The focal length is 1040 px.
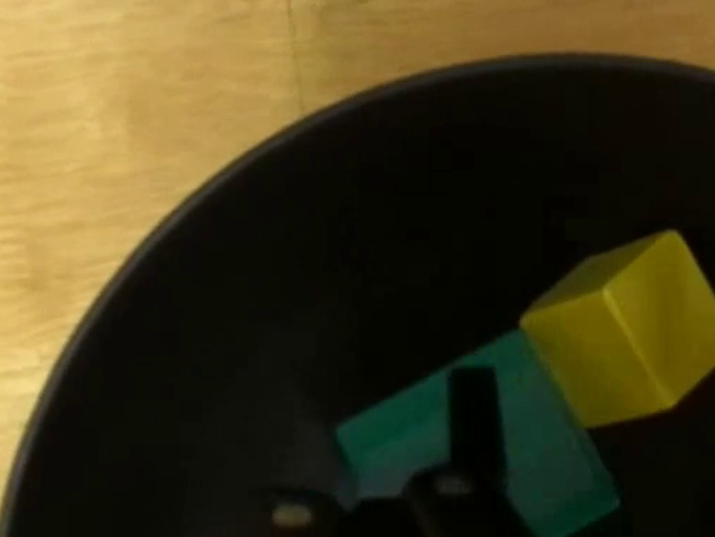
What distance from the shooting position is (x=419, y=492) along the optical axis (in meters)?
0.121

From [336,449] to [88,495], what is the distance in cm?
5.1

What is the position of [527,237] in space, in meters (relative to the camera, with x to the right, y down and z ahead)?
(0.031, -0.006, 0.188)

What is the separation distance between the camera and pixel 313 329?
0.627ft

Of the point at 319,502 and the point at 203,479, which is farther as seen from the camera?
the point at 203,479

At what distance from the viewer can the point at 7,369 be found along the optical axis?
22.9 cm

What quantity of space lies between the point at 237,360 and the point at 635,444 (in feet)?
0.273

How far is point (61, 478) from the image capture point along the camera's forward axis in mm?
161

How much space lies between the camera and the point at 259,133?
230mm

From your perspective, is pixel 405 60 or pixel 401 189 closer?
pixel 401 189

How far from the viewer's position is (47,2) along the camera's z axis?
0.788 ft

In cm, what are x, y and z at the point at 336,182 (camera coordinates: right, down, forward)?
(-0.3, -1.4, 16.9)

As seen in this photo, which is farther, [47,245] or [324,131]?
[47,245]

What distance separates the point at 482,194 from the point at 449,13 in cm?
6.6

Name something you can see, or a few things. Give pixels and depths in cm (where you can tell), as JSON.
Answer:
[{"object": "yellow block", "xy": [632, 330], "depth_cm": 16.2}, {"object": "green block", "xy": [558, 444]}]

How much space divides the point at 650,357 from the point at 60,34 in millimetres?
149

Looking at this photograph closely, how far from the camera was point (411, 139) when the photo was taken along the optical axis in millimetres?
166

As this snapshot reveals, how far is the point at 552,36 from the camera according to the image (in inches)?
8.90
